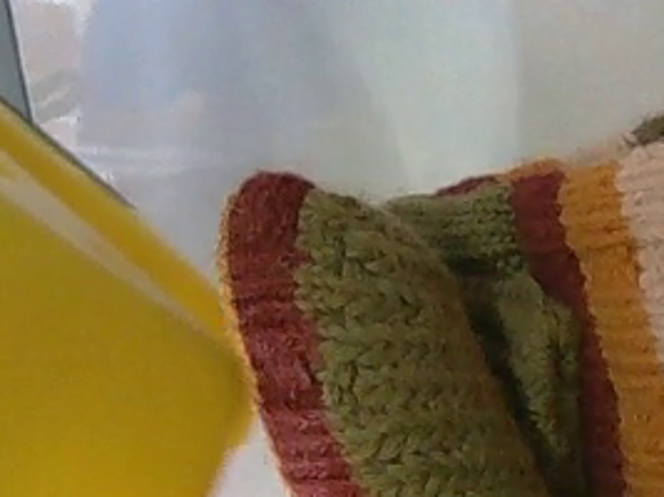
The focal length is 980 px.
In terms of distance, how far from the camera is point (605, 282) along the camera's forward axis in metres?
0.086

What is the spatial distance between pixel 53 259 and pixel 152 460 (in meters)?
0.017

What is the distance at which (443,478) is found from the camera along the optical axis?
78 millimetres

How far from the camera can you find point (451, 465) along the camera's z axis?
0.257 feet

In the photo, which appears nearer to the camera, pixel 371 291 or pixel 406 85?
pixel 371 291

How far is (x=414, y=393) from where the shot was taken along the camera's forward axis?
3.16 inches

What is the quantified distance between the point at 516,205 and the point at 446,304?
15 millimetres

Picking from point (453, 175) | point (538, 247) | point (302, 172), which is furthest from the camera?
point (302, 172)

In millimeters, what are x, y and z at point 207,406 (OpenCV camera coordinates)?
(-10, 13, 80)

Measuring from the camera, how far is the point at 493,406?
8.4 cm

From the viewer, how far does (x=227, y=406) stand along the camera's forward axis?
81mm

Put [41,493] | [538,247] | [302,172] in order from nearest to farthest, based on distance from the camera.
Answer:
[41,493] < [538,247] < [302,172]

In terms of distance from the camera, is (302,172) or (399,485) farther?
(302,172)

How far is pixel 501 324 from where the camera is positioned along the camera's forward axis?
0.093m

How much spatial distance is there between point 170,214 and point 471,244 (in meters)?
0.117

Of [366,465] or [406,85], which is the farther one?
[406,85]

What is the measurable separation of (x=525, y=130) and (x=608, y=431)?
3.7 centimetres

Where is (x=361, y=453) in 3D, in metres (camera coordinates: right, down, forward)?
(0.003, 0.017, 0.079)

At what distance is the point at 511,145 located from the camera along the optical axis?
0.361 ft

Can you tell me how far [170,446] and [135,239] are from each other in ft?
0.152

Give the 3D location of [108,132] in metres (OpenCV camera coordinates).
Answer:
(-0.051, -0.027, 0.241)

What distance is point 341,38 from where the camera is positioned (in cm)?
14.4

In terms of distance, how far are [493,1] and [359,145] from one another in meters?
0.034
